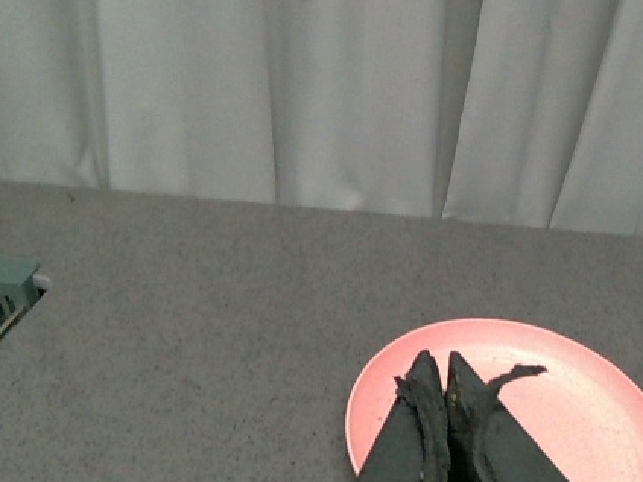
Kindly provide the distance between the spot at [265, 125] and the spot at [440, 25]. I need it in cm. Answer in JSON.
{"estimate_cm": 22.4}

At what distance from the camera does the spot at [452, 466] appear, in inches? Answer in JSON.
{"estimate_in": 3.2}

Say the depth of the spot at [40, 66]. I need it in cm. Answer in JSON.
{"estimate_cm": 71.5}

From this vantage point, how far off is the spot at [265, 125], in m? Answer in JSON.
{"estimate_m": 0.702}

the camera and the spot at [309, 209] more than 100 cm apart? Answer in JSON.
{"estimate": false}

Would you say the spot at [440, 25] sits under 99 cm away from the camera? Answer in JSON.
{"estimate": true}

